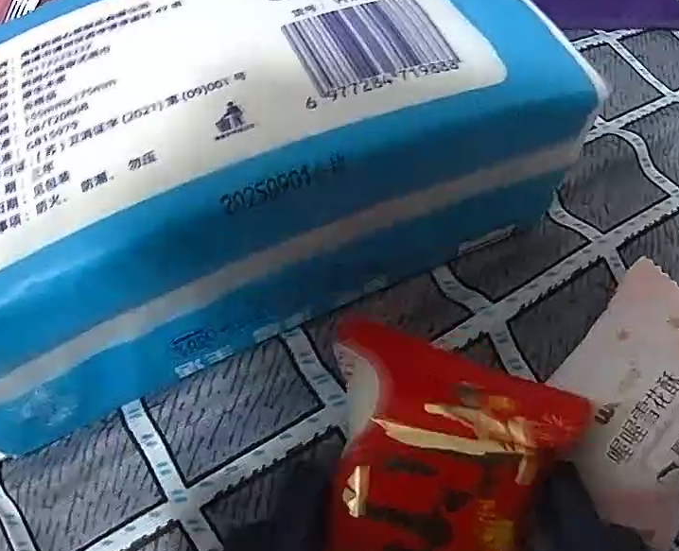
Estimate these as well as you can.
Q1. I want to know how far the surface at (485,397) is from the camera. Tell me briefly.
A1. The surface at (485,397) sits about 11.1 centimeters away.

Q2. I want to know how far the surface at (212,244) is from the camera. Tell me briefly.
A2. The surface at (212,244) sits about 10.0 centimeters away.

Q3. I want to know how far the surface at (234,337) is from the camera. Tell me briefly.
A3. The surface at (234,337) sits about 13.0 centimeters away.

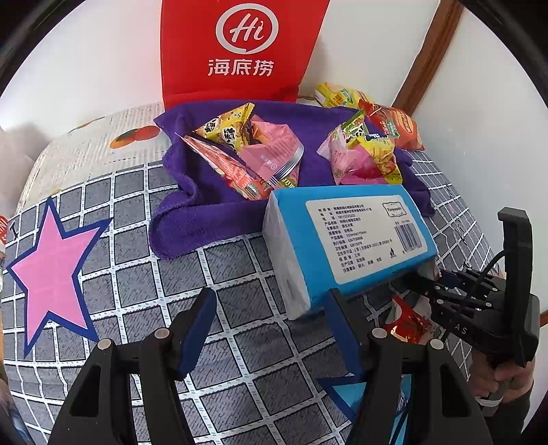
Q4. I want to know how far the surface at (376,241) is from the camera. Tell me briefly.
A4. The surface at (376,241) sits about 14.5 centimeters away.

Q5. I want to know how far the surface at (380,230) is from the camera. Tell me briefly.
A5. The surface at (380,230) sits about 15.1 centimeters away.

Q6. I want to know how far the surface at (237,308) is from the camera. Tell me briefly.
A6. The surface at (237,308) sits about 15.8 centimeters away.

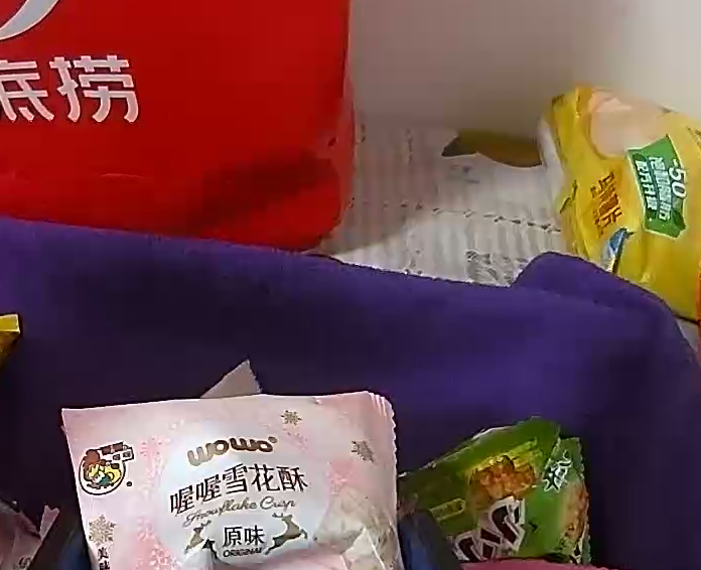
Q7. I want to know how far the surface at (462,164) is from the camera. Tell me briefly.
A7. The surface at (462,164) sits about 30.9 centimeters away.

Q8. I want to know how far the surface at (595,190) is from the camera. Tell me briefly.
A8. The surface at (595,190) sits about 24.9 centimeters away.

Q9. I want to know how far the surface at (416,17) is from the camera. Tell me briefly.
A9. The surface at (416,17) sits about 28.8 centimeters away.

